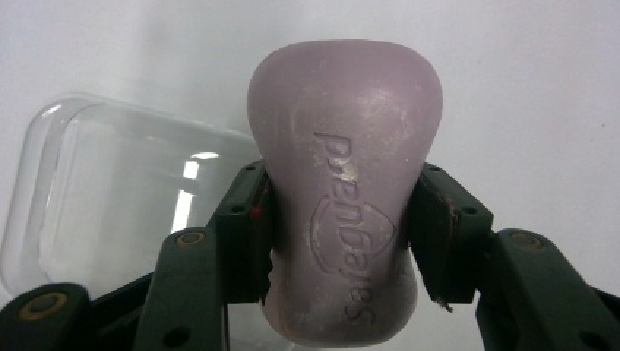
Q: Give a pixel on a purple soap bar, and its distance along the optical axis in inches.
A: <344, 212>, 3 inches
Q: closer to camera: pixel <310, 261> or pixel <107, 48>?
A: pixel <310, 261>
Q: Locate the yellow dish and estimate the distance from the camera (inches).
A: can't see any yellow dish
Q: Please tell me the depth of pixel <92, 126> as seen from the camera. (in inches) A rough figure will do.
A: approx. 6 inches
